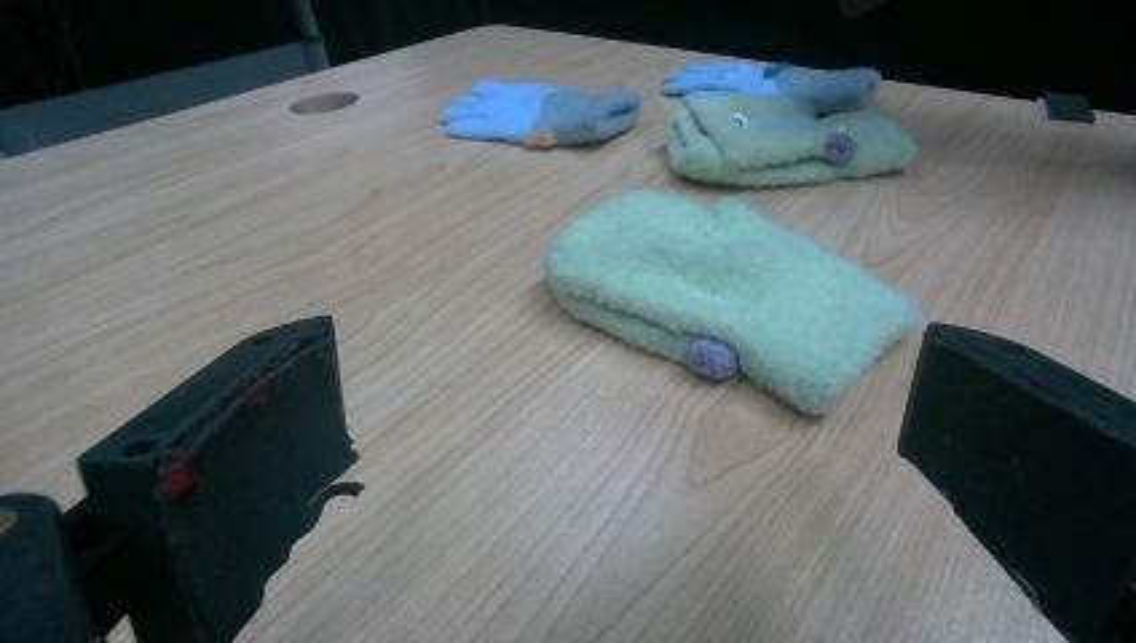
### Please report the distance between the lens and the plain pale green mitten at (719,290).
18.8 centimetres

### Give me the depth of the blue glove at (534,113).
35.4 centimetres

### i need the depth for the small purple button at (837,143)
27.6 centimetres

